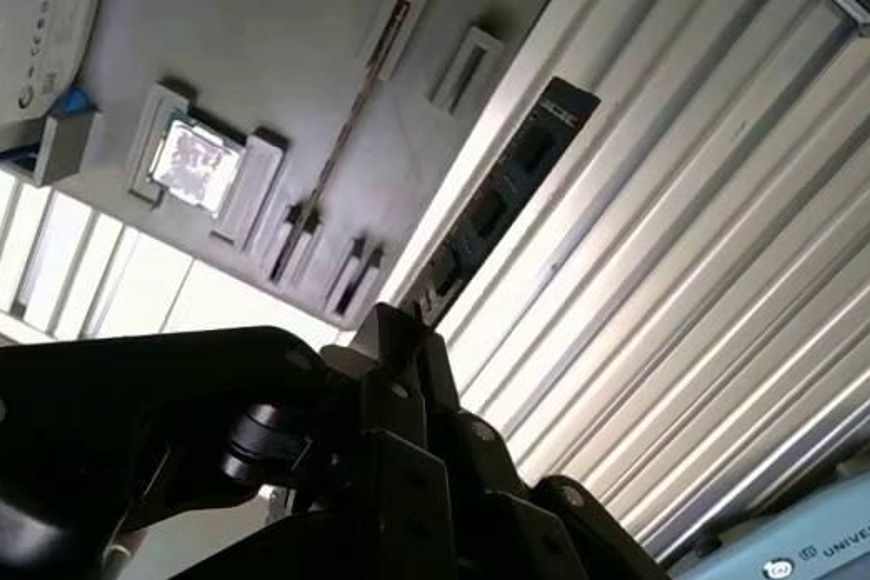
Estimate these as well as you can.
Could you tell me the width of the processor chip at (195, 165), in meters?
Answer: 0.036 m
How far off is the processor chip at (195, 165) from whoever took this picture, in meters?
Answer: 0.305 m
